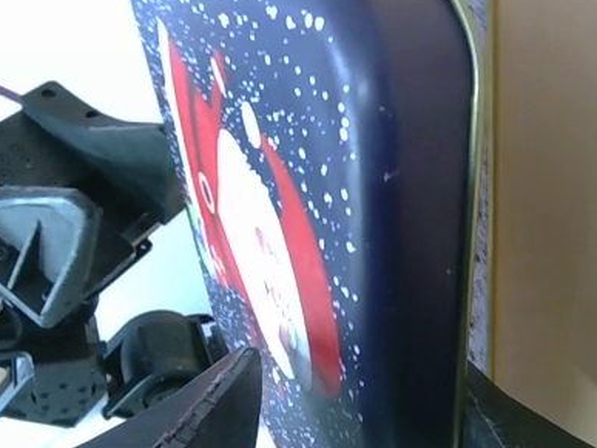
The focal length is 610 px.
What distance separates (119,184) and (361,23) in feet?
0.924

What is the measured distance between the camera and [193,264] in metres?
0.809

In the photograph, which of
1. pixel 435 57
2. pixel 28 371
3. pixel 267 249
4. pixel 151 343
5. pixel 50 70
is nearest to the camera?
pixel 435 57

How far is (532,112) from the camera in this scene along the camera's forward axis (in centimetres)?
13.5

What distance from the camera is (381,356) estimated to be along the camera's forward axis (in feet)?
0.324

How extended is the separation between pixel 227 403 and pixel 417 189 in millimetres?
55

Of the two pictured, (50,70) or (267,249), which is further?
(50,70)

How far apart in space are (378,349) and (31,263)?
9.31 inches

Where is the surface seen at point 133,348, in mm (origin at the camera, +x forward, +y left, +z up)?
(475, 125, -95)

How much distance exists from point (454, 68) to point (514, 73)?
6.3 centimetres

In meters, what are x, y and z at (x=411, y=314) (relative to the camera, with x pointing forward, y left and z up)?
(0.095, -0.018, -0.014)

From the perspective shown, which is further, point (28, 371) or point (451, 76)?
point (28, 371)

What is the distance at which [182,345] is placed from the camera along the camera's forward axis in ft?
1.561

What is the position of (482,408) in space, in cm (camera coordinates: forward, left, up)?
(9.4, -3.0, -3.0)

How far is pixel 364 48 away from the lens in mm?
81

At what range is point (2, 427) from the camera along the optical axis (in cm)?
48.3

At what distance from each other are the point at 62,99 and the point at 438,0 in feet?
0.994

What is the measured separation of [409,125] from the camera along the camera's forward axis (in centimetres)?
8.3

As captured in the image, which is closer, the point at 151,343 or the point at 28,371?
the point at 28,371

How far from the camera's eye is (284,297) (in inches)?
5.67

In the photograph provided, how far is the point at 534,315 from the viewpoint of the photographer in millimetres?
155

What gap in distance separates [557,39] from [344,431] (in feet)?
0.301

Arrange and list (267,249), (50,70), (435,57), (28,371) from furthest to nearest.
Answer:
(50,70) → (28,371) → (267,249) → (435,57)
